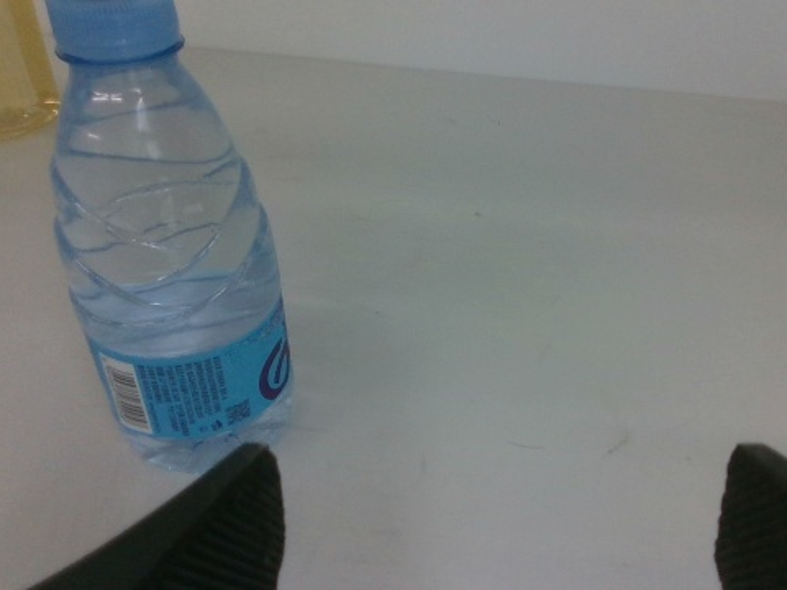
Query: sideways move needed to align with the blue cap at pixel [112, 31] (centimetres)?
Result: 9.5 centimeters to the left.
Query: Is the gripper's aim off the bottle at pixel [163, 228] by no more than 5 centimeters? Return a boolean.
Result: False
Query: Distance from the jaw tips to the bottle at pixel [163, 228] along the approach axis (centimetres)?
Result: About 10.8 centimeters along the axis.
